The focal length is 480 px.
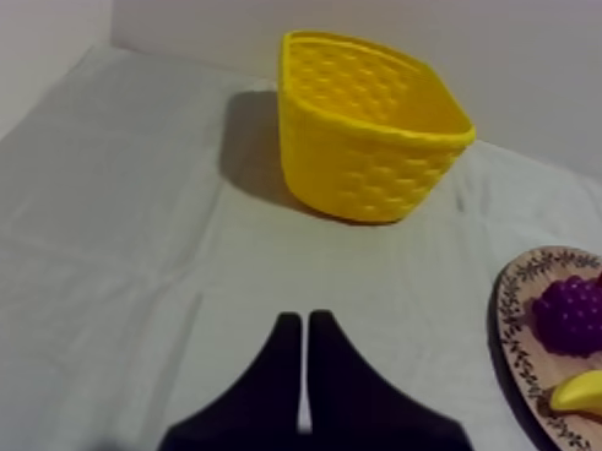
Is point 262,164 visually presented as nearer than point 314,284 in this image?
No

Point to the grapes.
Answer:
(576, 314)

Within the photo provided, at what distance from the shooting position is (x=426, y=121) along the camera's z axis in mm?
531

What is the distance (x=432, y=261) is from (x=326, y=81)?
27.4 centimetres

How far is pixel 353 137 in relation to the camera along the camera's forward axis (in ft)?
1.279

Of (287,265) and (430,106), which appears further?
(430,106)

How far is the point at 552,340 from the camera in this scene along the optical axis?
1.266 ft

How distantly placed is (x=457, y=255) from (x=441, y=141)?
13.2 centimetres

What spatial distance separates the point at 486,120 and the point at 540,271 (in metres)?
0.301

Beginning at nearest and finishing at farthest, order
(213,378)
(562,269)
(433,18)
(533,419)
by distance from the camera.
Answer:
(213,378)
(533,419)
(562,269)
(433,18)

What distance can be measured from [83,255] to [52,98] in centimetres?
28.7

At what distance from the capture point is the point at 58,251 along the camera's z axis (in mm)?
352

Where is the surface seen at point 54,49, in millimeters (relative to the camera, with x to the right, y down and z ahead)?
(-320, -231, 528)

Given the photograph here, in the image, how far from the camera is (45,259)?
13.52 inches

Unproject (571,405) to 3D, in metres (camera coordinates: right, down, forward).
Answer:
(0.217, 0.143, 0.314)

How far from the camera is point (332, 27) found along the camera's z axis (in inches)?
24.87

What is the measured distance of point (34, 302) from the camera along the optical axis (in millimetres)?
311

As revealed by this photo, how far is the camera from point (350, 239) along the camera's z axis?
17.65 inches
